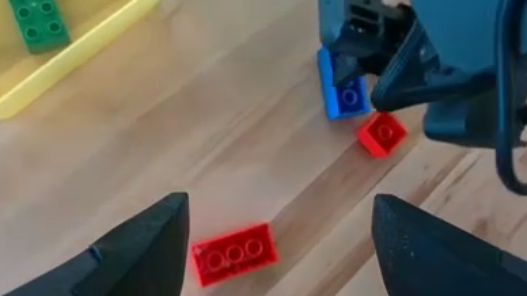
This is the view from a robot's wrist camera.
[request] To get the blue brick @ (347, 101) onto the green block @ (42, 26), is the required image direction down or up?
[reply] up
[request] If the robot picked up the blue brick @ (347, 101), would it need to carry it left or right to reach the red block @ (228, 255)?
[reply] left
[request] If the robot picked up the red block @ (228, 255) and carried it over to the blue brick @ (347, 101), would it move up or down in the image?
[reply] up
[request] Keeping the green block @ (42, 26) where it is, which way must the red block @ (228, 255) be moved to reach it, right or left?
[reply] left
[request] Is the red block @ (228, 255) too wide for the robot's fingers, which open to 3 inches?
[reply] No.
